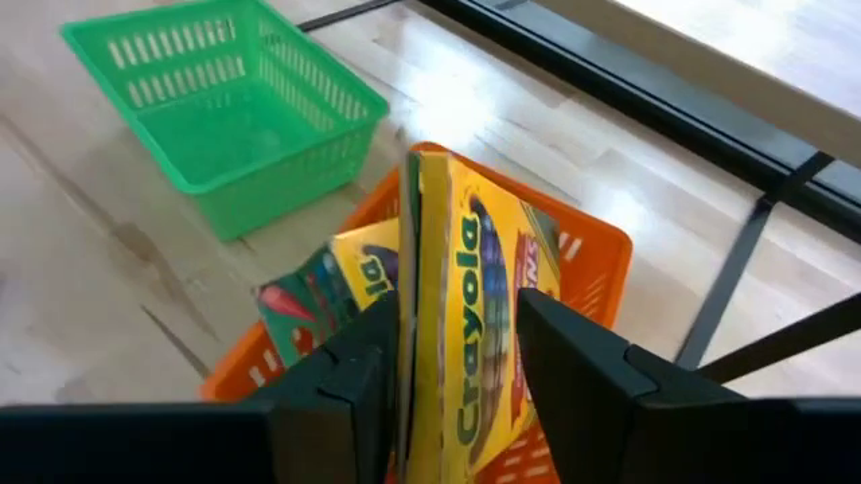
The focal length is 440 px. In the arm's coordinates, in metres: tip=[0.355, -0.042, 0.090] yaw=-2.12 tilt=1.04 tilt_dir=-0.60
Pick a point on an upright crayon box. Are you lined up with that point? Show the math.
Upright crayon box: at (470, 309)
Spot straight below the gripper: (470, 315)
Gap right in the picture ≈ -0.003 m
Gap up in the picture ≈ -0.007 m
Picture right, in the arm's axes = (cos(yaw), sin(yaw)) = (cos(-2.12), sin(-2.12)) = (-0.522, -0.853)
Picture up, in the arm's axes = (-sin(yaw), cos(yaw)) = (0.853, -0.522)
Move = gap right × picture right + gap up × picture up = -0.003 × (-0.522, -0.853) + (-0.007) × (0.853, -0.522) = (-0.004, 0.006) m
Goal = tip + move = (0.355, -0.042) + (-0.004, 0.006) = (0.351, -0.036) m
Distance to move = √((-0.004)² + 0.006²) = 0.007 m
Lined up (within 0.02 m)? 0.007 < 0.02, so yes
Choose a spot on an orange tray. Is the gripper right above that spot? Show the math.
Orange tray: at (591, 249)
Spot straight below the gripper: (470, 315)
Gap right in the picture ≈ 0.070 m
Gap up in the picture ≈ 0.070 m
Picture right, in the arm's axes = (cos(yaw), sin(yaw)) = (cos(-2.12), sin(-2.12)) = (-0.522, -0.853)
Picture up, in the arm's axes = (-sin(yaw), cos(yaw)) = (0.853, -0.522)
Move = gap right × picture right + gap up × picture up = 0.070 × (-0.522, -0.853) + 0.070 × (0.853, -0.522) = (0.023, -0.096) m
Goal = tip + move = (0.355, -0.042) + (0.023, -0.096) = (0.378, -0.138) m
Distance to move = √(0.023² + (-0.096)²) = 0.099 m
Lined up (within 0.02 m)? 0.099 ≥ 0.02, so no
